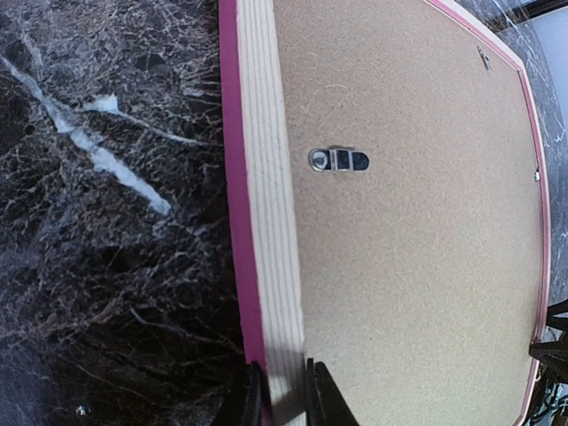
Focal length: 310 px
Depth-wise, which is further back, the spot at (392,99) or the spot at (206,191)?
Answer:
the spot at (392,99)
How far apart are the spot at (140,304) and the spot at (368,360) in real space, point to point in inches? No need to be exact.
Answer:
4 in
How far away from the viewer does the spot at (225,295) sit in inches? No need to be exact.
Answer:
4 in
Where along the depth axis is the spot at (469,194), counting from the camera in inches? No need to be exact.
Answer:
6 in
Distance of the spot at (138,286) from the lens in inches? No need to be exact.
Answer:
3 in
